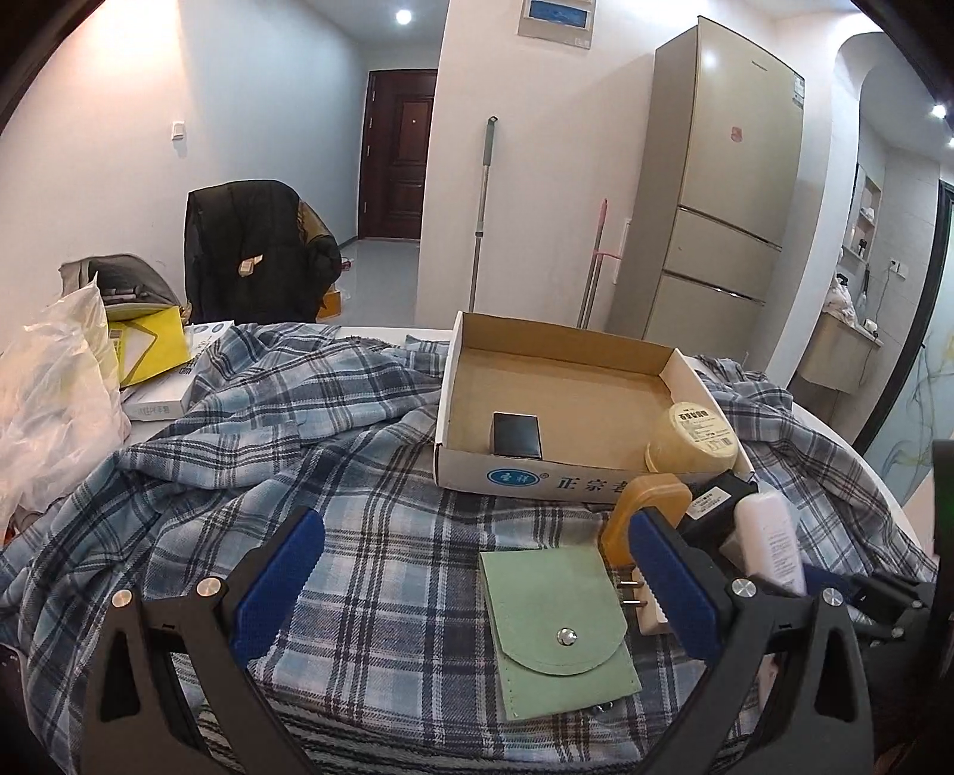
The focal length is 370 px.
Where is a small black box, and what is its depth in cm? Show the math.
Location: (514, 434)
Endpoints: (490, 433), (539, 437)
Span in pixels = √((539 − 490)² + (437 − 433)²) = 49 px
True span ≈ 3.2 cm
Depth = focal length × true span ÷ span in pixels = 370 × 3.2 ÷ 49 = 24.2 cm
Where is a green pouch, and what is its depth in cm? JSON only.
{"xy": [544, 598], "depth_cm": 16.5}
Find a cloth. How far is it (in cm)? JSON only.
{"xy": [379, 673], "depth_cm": 13.3}
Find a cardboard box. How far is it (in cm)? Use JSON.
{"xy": [597, 391], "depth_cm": 34.1}
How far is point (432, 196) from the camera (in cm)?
143.8
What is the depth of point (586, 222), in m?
1.46
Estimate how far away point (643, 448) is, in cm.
28.6
